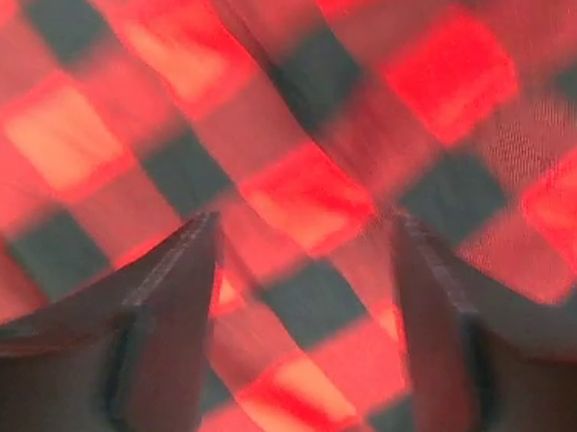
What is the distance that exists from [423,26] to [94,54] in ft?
0.447

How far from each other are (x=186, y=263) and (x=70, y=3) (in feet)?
0.582

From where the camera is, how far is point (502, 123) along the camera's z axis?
0.242 m

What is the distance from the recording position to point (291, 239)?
266 millimetres

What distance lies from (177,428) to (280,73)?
6.53 inches

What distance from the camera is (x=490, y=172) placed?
249mm

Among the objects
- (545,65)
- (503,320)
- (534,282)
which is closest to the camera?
(503,320)

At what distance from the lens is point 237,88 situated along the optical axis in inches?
9.76

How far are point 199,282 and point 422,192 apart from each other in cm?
15.1

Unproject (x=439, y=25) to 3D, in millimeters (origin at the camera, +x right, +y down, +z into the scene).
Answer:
(60, -76, 232)

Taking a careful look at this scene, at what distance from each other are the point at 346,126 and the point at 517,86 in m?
0.071

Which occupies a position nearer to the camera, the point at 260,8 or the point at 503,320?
the point at 503,320

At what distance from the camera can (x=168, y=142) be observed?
258 millimetres

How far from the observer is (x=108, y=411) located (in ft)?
0.240

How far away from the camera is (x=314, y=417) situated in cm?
28.8

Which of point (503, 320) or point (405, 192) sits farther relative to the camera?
point (405, 192)

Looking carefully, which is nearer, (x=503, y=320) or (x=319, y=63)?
(x=503, y=320)

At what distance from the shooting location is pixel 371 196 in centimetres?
25.6

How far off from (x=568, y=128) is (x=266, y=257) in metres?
0.139

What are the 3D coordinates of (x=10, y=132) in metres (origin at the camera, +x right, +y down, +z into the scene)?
(-0.121, -0.036, 0.264)

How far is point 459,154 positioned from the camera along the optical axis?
24.8 centimetres

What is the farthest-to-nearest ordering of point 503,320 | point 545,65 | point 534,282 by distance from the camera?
point 534,282 → point 545,65 → point 503,320

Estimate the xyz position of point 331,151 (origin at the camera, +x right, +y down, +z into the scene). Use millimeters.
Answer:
(18, -27, 251)
